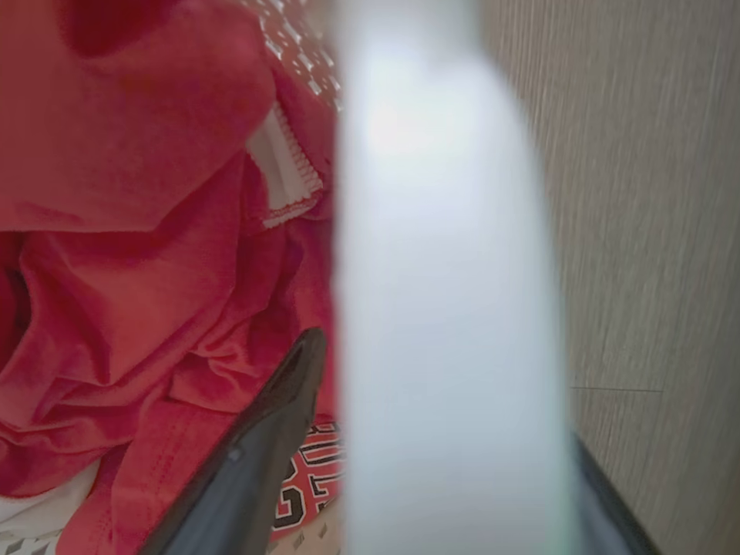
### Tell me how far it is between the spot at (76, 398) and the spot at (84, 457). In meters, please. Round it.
Roughly 0.03 meters.

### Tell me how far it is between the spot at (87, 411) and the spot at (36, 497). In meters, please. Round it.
Roughly 0.04 meters.

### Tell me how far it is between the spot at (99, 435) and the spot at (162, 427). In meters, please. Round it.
Roughly 0.03 meters.

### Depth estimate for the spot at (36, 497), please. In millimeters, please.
Roughly 138 millimeters.

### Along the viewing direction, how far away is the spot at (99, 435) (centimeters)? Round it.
Roughly 14 centimeters.

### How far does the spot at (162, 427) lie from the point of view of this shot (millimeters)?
Roughly 136 millimeters.

